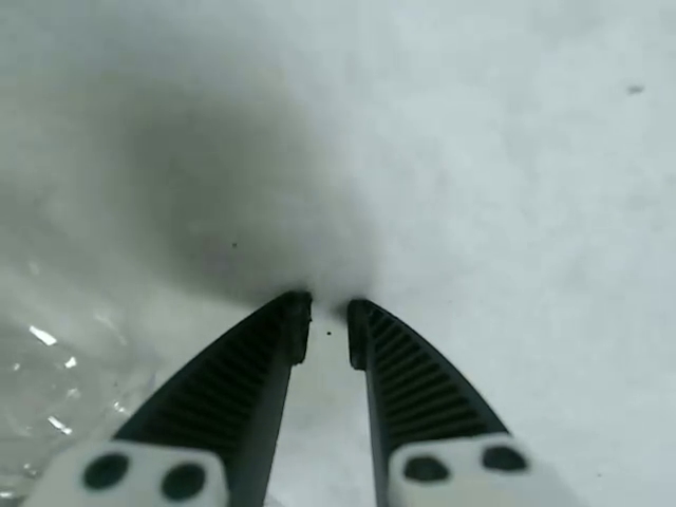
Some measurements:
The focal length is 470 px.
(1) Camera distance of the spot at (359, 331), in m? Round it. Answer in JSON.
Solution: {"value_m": 0.12}
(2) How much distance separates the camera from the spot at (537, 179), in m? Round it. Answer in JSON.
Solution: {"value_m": 0.11}
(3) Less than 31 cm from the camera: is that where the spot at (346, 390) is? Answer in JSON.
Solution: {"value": true}
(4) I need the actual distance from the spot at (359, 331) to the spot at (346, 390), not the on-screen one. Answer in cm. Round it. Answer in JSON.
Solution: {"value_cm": 5}
